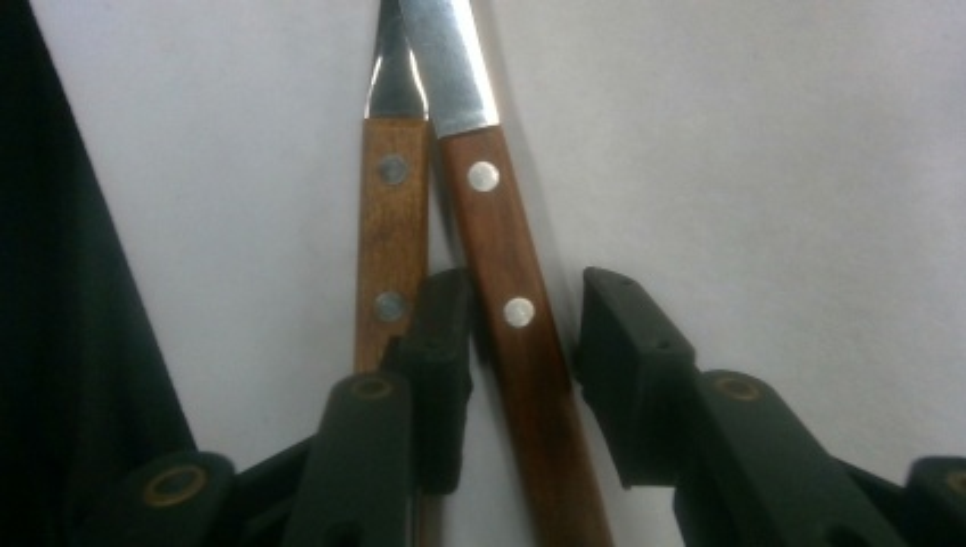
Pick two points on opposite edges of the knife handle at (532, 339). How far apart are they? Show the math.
True size ~ 1.2 cm
Edge pixels: (492, 350), (556, 333)
Size in pixels = sqrt((556 - 492)**2 + (350 - 333)**2) = 66 px
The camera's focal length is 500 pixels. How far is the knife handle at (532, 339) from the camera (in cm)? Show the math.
Depth = focal length * true size / size in pixels = 500 * 1.2 / 66 = 9.1 cm
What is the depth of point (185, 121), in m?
0.109
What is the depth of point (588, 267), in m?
0.110
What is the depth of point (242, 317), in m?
0.110
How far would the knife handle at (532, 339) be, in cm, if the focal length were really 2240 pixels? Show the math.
Depth = focal length * true size / size in pixels = 2240 * 1.2 / 66 = 40.7 cm
